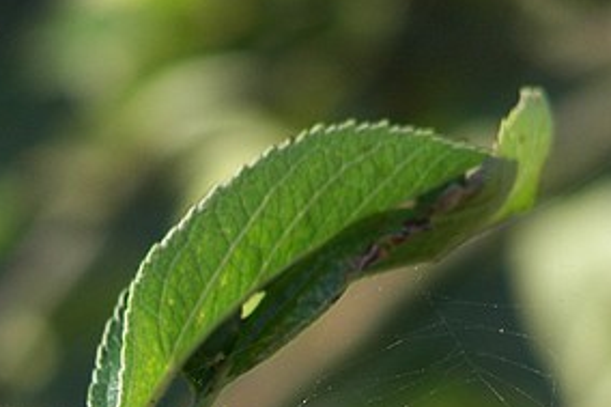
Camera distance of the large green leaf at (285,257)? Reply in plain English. About 42.6 cm.
